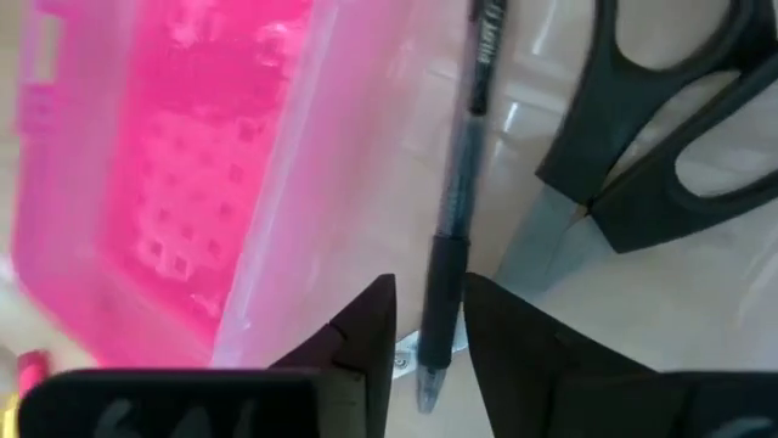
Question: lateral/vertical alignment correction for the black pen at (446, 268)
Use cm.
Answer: The offset is 0.5 cm to the right and 0.3 cm up.

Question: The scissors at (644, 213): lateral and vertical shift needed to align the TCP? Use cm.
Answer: Shift 5.0 cm to the right and 2.4 cm up.

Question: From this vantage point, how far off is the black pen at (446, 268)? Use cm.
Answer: About 11.4 cm from the camera.

